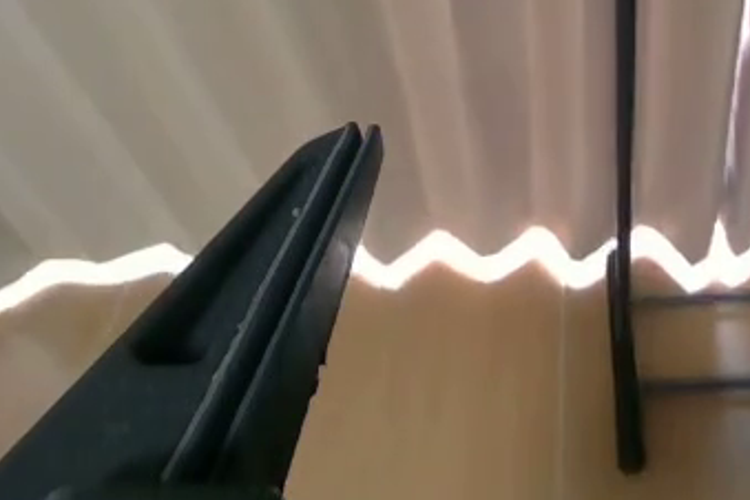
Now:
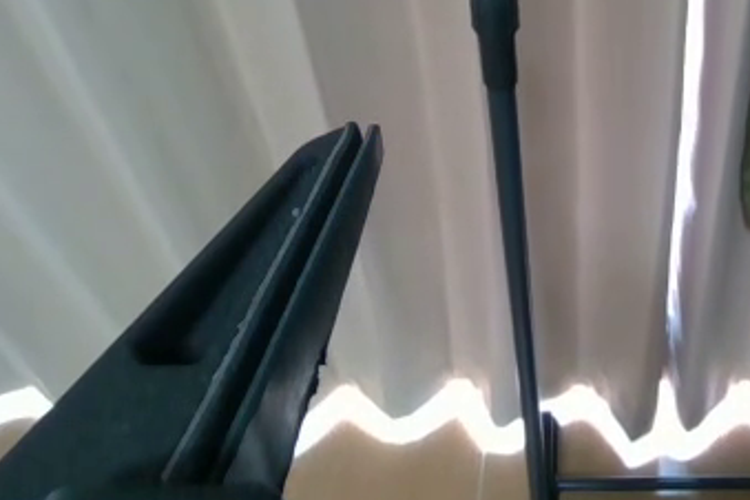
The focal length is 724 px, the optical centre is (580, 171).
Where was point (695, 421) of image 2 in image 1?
[744, 248]
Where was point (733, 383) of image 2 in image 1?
out of view
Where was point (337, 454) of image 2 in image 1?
[431, 289]
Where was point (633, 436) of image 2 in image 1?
[692, 262]
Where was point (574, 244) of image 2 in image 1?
[645, 91]
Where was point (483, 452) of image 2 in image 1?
[562, 285]
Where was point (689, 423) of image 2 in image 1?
[738, 250]
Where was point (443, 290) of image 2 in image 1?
[529, 139]
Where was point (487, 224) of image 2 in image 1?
[575, 71]
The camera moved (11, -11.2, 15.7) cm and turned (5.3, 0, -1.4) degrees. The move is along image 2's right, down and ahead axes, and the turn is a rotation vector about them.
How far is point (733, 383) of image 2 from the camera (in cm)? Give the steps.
Same point in image 1: out of view, so can't triangulate
Depth ≈ 111.0 cm
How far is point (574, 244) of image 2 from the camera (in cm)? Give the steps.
Same point in image 1: (645, 91)
Lens distortion: small
Without the rotation = (645, 91) rotated by (-5.3, 0, 1.4) degrees = (646, 160)
Shift in y = 160 - 244 = -84 px
Pixels from centre = 160 - 171 = -11 px
Depth = (focal length * move down - pixels from centre * move ahead) / shift = (724 * (-11.2) - (-11) * 15.7) / (-84) = (-8108.8 - (-172.7)) / (-84) = -7936.1 / (-84) = 94.5 cm
